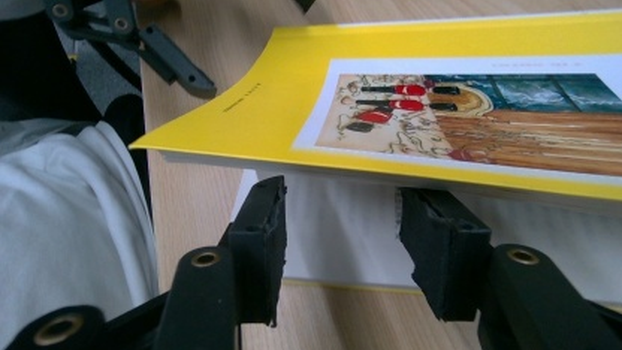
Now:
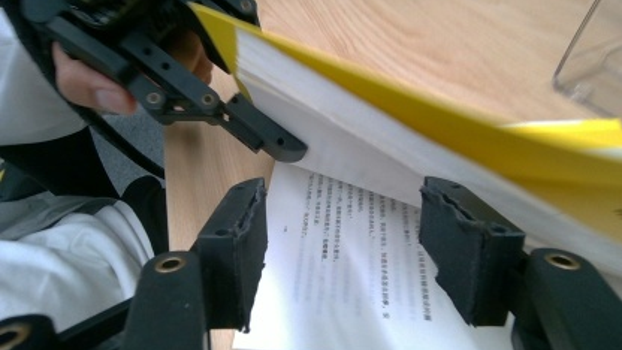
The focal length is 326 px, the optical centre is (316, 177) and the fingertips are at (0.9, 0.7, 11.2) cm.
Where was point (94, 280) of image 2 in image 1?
[70, 199]
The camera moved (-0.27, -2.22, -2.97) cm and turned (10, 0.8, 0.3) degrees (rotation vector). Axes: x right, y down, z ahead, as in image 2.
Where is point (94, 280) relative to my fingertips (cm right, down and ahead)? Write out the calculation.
Same point in image 1: (70, 199)
Lens distortion: small
With the camera's turn undone = (70, 199) rotated by (-10, -0.8, -0.3) degrees = (56, 259)
Parallax in x = 56 - 94 = -38 px
Pixels from centre = 56 - 316 = -260 px
Depth = (focal length * move right - pixels from centre * move ahead) / parallax = (326 * (-0.27) - (-260) * (-2.97)) / (-38) = (-88.02 - 772.2) / (-38) = -860.22 / (-38) = 22.6 cm
Right of the camera = (x - centre x) * depth / focal length = (94 - 316) * 22.6 / 326 = -15.4 cm
Down from the camera = (y - centre y) * depth / focal length = (280 - 177) * 22.6 / 326 = 7.1 cm
From the fingertips = (right, down, depth) - fingertips = (-15.4, 7.1, 22.6) - (0.9, 0.7, 11.2) = (-16.3, 6.4, 11.4) cm
Between the fingers? no
